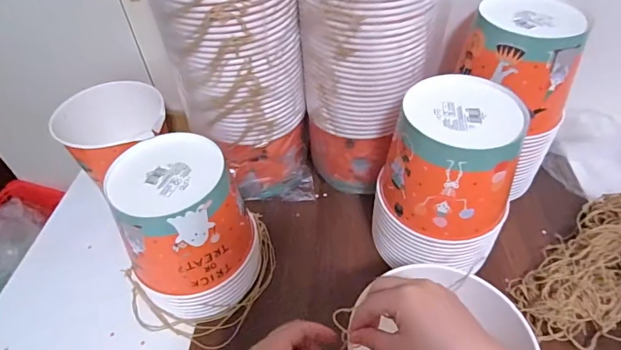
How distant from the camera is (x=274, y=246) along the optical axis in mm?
600

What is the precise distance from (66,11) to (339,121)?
2.894 feet

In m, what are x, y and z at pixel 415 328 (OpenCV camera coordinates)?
(0.081, 0.118, 0.315)

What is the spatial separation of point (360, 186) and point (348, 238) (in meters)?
0.09

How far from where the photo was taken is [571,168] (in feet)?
2.33

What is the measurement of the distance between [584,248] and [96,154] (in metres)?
0.70

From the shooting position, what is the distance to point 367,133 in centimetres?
55.6

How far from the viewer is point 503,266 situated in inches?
22.42

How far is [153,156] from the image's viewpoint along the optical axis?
49.0 centimetres

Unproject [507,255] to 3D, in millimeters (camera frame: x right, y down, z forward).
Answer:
(278, 113, 579)

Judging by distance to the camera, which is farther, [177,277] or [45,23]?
[45,23]

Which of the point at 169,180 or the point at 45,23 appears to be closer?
the point at 169,180

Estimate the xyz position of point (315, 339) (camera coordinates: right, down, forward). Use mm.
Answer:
(4, 150, 373)

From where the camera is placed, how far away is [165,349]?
0.50m

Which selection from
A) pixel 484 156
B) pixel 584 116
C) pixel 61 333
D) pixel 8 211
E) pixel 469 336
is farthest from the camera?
pixel 8 211

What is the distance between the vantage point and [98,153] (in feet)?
2.02

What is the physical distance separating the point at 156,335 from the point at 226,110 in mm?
297

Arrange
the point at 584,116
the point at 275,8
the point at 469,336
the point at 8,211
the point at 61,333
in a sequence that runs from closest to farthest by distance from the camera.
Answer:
the point at 469,336
the point at 275,8
the point at 61,333
the point at 584,116
the point at 8,211

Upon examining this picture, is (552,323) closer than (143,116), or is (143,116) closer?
(552,323)

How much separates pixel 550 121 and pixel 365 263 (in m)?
0.32

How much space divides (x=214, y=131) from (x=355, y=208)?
0.25 m

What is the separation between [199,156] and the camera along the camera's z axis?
481 millimetres

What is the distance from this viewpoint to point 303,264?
58.4 cm
